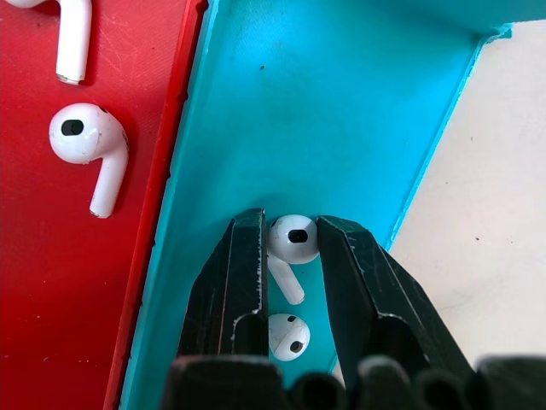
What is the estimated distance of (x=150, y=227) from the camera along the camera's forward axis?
0.073 meters

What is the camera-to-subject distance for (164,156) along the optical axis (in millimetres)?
68

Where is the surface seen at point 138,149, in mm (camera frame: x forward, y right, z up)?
(90, -35, 15)

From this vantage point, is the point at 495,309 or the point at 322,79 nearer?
the point at 322,79

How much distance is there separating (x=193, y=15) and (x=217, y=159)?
0.037 meters

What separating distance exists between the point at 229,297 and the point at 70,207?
60 millimetres

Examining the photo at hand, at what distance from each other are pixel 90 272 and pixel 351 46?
3.88 inches

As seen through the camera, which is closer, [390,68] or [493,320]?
[390,68]

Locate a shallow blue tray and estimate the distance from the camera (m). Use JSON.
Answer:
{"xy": [340, 110], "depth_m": 0.096}

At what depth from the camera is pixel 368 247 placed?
0.075 metres

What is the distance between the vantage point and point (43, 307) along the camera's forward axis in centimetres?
10.4

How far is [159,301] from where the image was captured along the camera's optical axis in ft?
0.339

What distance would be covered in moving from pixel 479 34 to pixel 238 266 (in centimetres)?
9.2

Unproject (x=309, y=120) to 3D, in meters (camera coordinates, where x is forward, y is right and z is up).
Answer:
(0.095, 0.011, 0.023)

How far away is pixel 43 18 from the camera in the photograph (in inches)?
3.12

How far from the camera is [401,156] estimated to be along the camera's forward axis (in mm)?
103

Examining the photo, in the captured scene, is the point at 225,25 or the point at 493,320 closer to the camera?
the point at 225,25

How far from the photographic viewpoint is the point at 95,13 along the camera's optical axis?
8.0 cm
